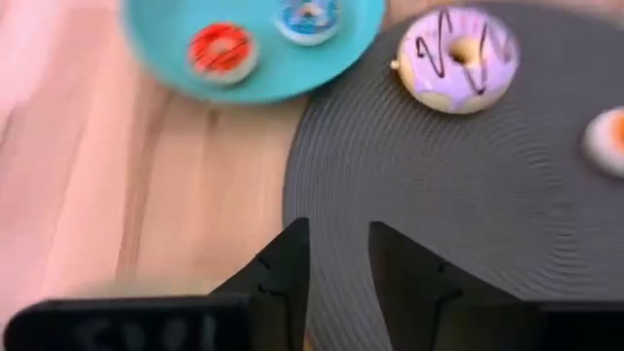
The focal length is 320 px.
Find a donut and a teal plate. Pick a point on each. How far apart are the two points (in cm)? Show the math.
Donut: at (455, 62), depth ~ 22.4 cm
Teal plate: at (295, 67), depth ~ 24.8 cm
Offset in the image plane ~ 11.6 cm
Depth offset = 24.8 - 22.4 = 2.4 cm
Distance = sqrt(offset in the image plane**2 + depth offset**2) = sqrt(11.6**2 + 2.4**2) = 11.8 cm
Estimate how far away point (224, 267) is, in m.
0.201
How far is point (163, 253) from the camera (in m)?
0.204
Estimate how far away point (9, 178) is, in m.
0.218
